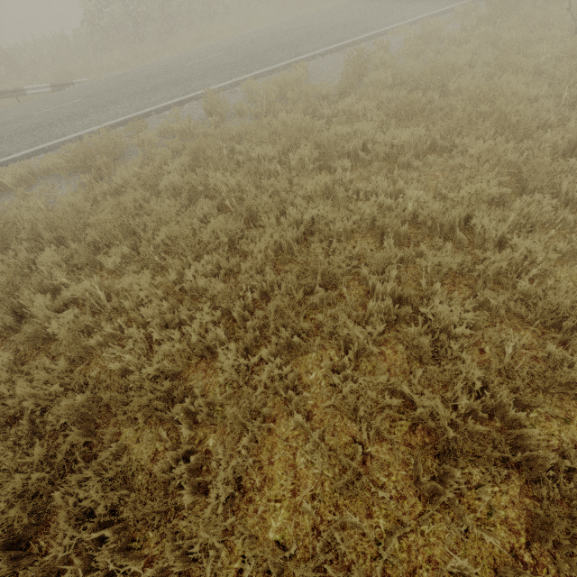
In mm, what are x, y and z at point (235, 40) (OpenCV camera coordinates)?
(-2421, -11401, 13242)

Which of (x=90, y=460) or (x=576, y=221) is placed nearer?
(x=90, y=460)

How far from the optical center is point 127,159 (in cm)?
672

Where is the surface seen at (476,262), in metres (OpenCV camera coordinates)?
(2.35, -0.32, 3.61)

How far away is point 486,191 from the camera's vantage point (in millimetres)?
3641

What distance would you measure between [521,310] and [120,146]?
28.4 feet

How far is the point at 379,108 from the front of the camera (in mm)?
6363

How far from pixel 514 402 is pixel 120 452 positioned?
145 inches

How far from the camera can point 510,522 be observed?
6.89 ft

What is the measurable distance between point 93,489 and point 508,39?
1166 cm

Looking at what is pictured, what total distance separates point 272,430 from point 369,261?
217 centimetres

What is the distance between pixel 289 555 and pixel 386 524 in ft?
2.53

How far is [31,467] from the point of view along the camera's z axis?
255cm

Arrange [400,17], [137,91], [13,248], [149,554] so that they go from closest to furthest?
[149,554] → [13,248] → [137,91] → [400,17]

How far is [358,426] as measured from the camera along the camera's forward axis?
2.66 m

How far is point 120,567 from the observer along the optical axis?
2271 mm

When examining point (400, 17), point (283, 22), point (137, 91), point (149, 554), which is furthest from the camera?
point (283, 22)

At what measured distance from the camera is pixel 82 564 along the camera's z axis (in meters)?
2.24

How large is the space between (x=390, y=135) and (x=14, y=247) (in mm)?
6854

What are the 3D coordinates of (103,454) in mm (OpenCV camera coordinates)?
(-1715, 1539, 2670)

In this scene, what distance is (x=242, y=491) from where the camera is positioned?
2.47 meters

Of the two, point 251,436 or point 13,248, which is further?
point 13,248

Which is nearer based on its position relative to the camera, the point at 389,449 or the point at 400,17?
the point at 389,449
